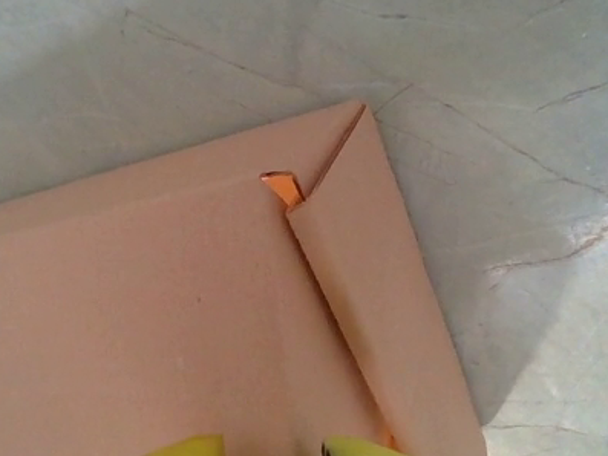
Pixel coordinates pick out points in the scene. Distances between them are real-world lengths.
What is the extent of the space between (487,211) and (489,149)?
0.57 inches

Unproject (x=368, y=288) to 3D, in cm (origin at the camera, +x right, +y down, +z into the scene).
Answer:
(1.3, 1.3, 12.6)

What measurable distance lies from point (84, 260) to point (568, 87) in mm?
106

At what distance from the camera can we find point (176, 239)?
123 millimetres

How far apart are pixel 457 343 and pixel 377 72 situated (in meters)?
0.071

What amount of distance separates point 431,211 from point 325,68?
0.039 metres

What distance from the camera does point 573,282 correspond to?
0.134m

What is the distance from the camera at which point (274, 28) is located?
0.126 m

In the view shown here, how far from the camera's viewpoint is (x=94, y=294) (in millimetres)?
133

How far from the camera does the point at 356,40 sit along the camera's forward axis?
12.2 centimetres

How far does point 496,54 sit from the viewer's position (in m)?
0.115

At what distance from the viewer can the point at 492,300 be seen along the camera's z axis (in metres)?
0.143

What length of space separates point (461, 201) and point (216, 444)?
0.076 metres

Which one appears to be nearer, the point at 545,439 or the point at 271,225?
the point at 271,225

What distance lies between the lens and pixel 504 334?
0.147 meters

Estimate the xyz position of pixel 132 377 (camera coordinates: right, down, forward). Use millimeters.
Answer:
(-37, 32, 128)

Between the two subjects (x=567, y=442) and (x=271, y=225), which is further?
(x=567, y=442)

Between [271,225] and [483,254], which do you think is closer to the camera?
[271,225]

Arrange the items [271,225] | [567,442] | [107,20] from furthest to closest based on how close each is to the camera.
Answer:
[567,442]
[107,20]
[271,225]

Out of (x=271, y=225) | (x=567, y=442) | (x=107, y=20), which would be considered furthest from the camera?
(x=567, y=442)

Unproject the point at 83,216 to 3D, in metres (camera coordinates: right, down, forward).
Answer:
(-0.051, -0.003, 0.136)

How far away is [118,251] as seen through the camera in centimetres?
13.0

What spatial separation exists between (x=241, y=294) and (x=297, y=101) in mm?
45
